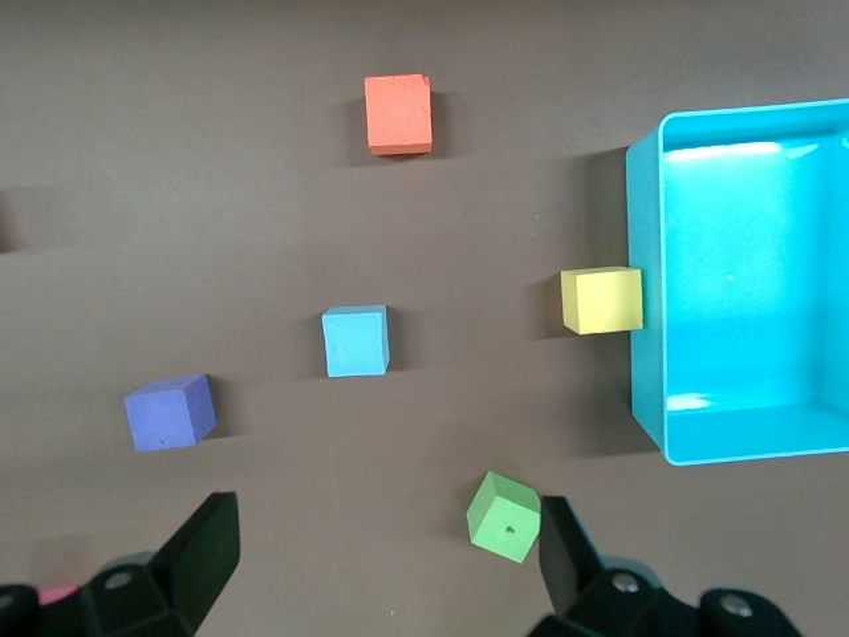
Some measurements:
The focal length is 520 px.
The along-axis distance from the fingertips to the top block seen at x=395, y=98 works out to 33.7 cm.
The along-axis distance from the fingertips to the blue block seen at x=169, y=412 works out to 34.9 cm.
In the left-right direction, the blue block seen at x=169, y=412 is displaced from the claw by 24.8 cm to the left.
For the fingers to point right at the top block seen at x=395, y=98, the wrist-cam view says move up.
